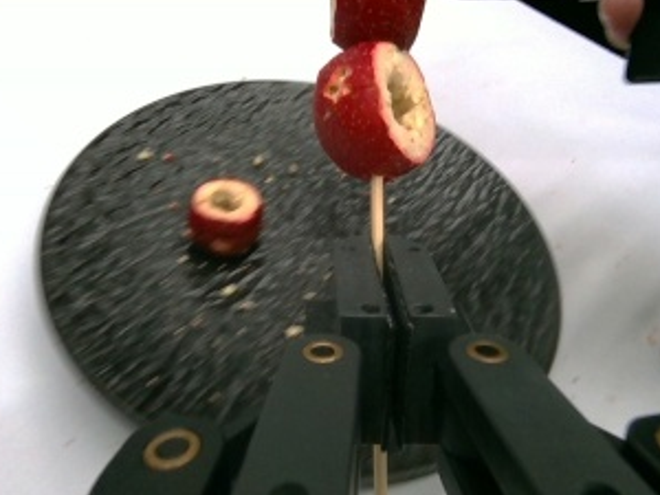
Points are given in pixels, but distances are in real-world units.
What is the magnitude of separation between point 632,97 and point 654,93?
1.33 inches

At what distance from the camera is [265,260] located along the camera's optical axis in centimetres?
19.6

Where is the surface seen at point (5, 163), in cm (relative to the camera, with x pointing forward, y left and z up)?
(21.6, 14.9, 3.8)

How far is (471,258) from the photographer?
0.701 ft

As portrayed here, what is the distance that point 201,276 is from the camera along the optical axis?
18.3 centimetres

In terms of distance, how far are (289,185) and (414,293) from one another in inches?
6.10

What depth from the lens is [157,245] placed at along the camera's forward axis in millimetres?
186

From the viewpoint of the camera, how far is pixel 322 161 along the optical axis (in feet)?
0.80

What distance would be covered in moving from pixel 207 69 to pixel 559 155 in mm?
233

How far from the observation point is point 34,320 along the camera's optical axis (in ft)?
0.56

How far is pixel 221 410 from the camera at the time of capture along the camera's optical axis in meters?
0.14

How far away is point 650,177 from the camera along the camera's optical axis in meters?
0.32

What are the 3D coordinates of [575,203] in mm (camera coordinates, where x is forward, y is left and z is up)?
(280, -144, 26)

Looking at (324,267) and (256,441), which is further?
(324,267)

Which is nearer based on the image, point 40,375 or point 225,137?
point 40,375

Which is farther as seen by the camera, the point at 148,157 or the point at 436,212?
the point at 436,212

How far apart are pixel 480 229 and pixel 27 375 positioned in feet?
0.63
